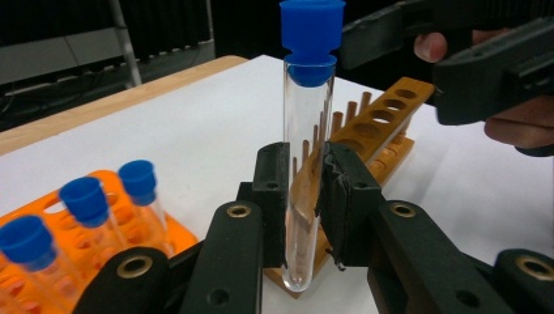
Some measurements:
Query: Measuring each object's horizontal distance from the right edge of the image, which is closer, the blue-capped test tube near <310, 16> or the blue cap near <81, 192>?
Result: The blue-capped test tube.
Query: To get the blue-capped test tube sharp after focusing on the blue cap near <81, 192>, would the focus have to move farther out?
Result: No.
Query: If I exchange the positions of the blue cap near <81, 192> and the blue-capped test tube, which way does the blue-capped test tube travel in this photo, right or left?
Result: Left.
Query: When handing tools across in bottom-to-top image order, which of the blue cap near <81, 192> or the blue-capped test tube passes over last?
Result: The blue-capped test tube.
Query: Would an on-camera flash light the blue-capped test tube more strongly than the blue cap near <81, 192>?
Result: Yes.
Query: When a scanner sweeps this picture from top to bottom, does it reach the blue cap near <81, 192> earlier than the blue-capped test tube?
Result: No.
